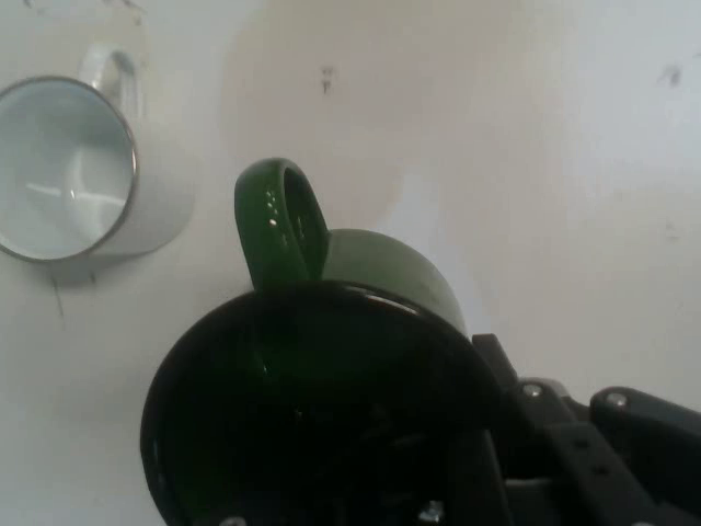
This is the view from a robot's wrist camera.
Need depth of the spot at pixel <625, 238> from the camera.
about 33.7 centimeters
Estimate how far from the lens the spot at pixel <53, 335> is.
about 38.8 centimeters
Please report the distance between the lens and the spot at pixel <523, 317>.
about 34.5 centimeters
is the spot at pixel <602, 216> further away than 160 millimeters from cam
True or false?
true
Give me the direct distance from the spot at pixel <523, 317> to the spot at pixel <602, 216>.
about 6.5 centimeters
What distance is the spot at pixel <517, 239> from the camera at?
about 34.5 centimeters
